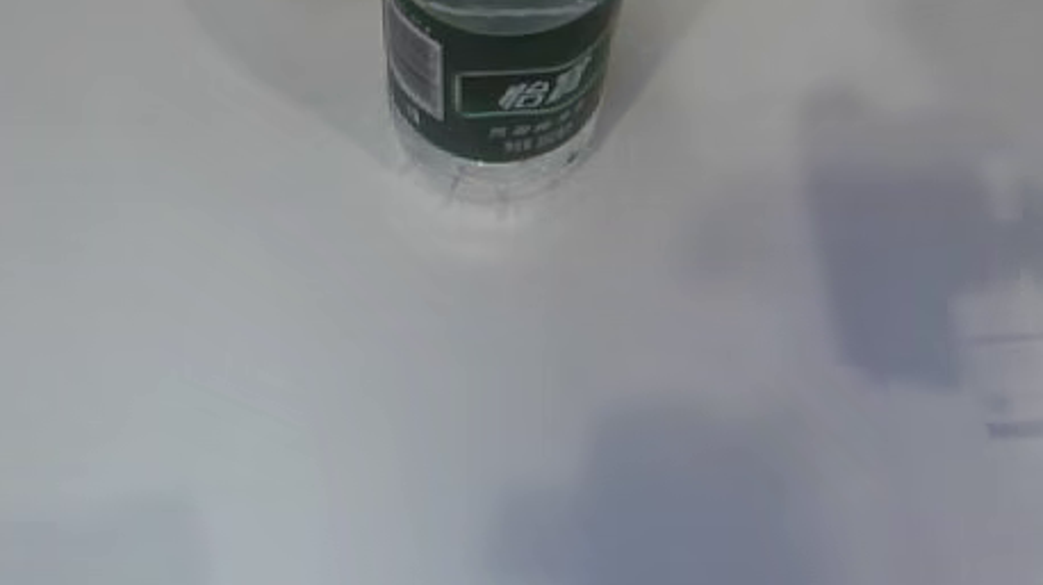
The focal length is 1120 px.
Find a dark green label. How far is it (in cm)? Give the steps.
Position in the image: (488, 99)
Opposite edges: (389, 61), (604, 80)
Size in pixels = sqrt((604 - 389)^2 + (80 - 61)^2) = 216 px
True size: about 5.5 cm
Distance = focal length * true size / size in pixels = 1120 * 5.5 / 216 = 28.5 cm
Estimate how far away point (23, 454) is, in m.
0.31
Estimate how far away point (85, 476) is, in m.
0.30
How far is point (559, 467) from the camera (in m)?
0.31
